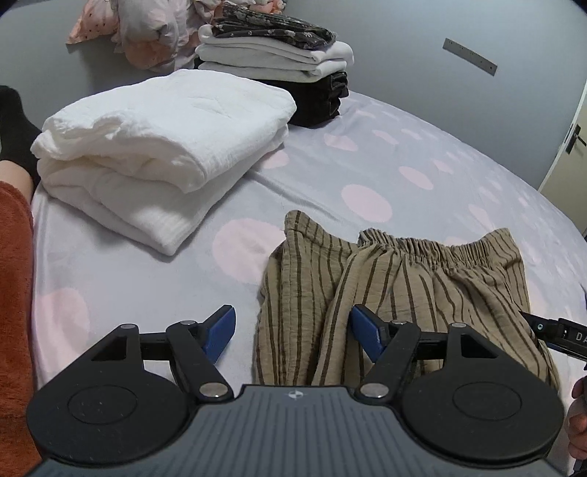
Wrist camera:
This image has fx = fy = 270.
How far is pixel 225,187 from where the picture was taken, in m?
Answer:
0.250
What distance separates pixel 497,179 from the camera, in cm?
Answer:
69.3
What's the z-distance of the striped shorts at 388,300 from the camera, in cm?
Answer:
16.1
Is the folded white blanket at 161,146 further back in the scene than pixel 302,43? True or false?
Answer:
false
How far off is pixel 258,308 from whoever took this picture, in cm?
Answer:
18.9
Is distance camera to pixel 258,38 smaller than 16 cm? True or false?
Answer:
false
